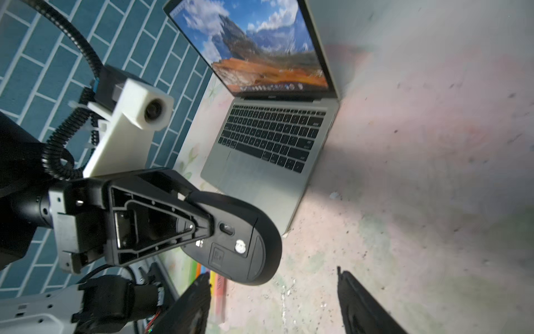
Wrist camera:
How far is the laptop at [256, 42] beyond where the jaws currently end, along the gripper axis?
0.266 m.
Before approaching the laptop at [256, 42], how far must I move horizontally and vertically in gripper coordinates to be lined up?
0.022 m to the left, then 0.125 m up.
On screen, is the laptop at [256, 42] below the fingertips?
No.
